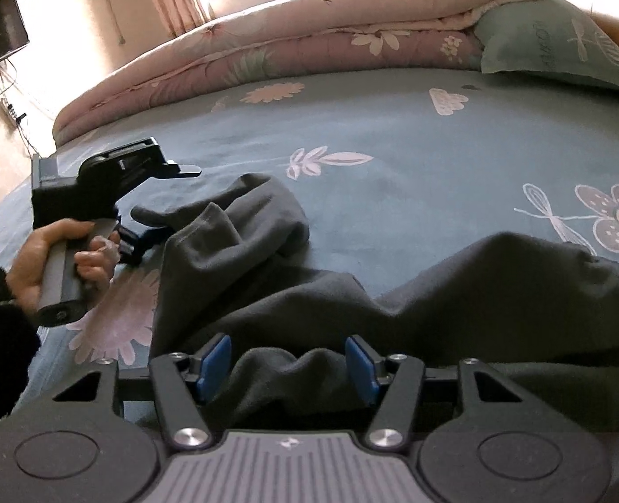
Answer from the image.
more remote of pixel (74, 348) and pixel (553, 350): pixel (74, 348)
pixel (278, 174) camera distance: 417 mm
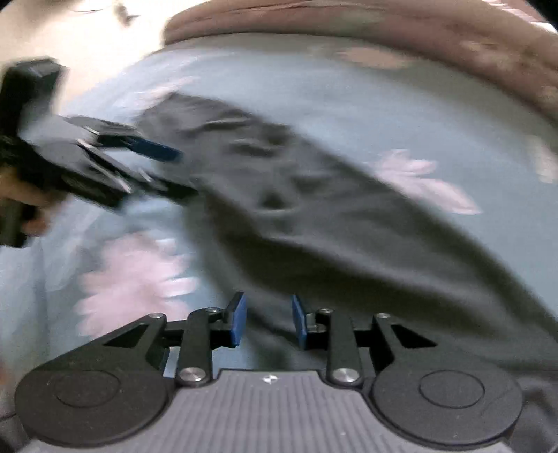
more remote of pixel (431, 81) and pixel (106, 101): pixel (106, 101)
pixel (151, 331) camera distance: 77 mm
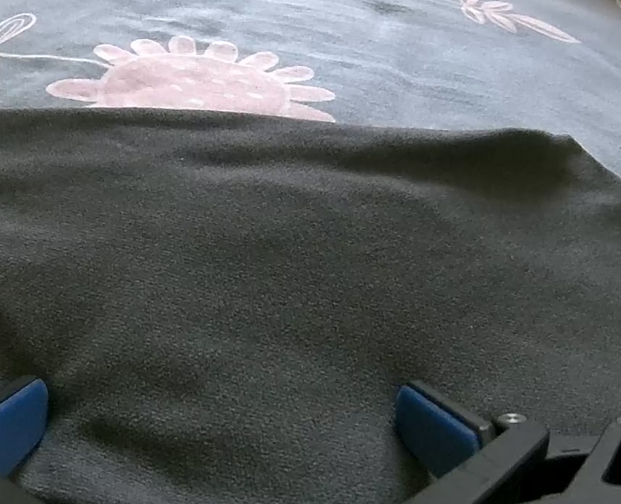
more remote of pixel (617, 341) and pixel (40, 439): pixel (617, 341)
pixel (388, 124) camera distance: 265 mm
